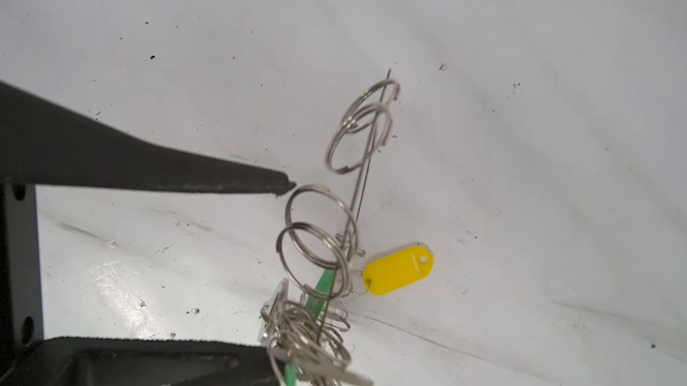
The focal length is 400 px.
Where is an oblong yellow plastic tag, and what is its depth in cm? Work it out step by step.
Pixel: (399, 268)
Opposite edges: (364, 283), (432, 255)
Apparent span = √((432 − 364)² + (283 − 255)²) = 74 px
True span ≈ 5.0 cm
Depth = focal length × true span / apparent span = 400 × 5.0 / 74 = 27.0 cm
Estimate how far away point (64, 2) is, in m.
0.29
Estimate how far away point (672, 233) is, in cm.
26.5
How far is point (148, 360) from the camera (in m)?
0.12
